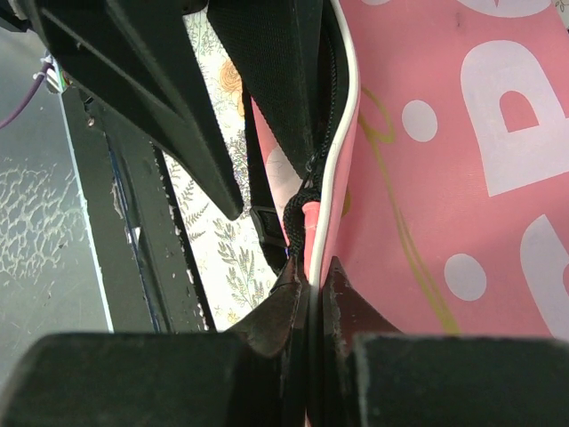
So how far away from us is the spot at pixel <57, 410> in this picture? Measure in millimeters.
32
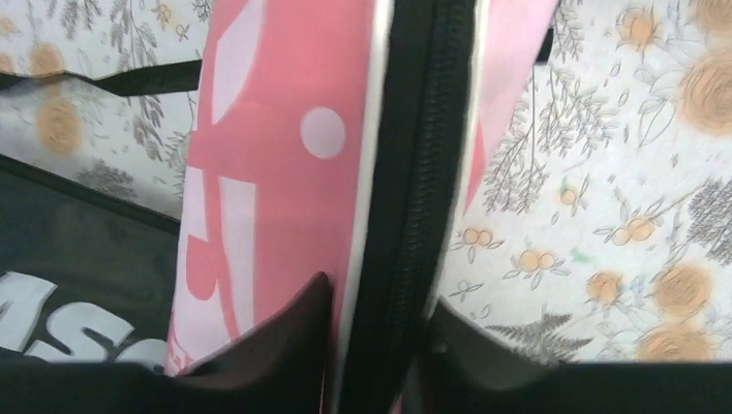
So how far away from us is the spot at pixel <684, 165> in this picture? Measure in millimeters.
228
